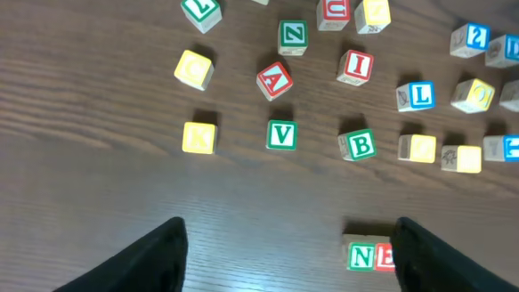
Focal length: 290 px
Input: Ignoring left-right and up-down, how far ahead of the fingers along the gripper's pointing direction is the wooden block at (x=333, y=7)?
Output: 27.9 centimeters
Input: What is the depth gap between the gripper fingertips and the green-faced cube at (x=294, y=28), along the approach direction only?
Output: 26.1 centimeters
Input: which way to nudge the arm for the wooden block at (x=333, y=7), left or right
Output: Right
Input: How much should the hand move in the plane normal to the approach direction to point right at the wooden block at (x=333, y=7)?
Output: 5.2 centimeters to the right / 5.5 centimeters up
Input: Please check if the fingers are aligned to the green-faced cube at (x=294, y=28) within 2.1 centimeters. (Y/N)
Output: N
